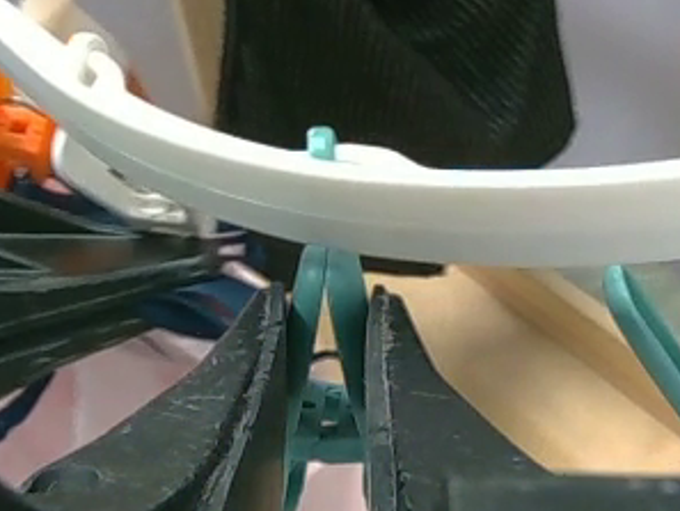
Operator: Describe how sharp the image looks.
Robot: The image is somewhat soft and grainy, with the background details blurred.
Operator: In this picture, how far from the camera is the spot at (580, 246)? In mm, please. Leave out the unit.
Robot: 122
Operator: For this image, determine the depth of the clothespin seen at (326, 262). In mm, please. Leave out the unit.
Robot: 141
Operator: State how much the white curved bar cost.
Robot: Can't tell from the photo.
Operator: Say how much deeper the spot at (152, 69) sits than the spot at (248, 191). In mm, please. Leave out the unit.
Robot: 526
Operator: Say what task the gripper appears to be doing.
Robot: It seems to be squeezing a teal clip, perhaps to attach or remove something on a hanging rack.
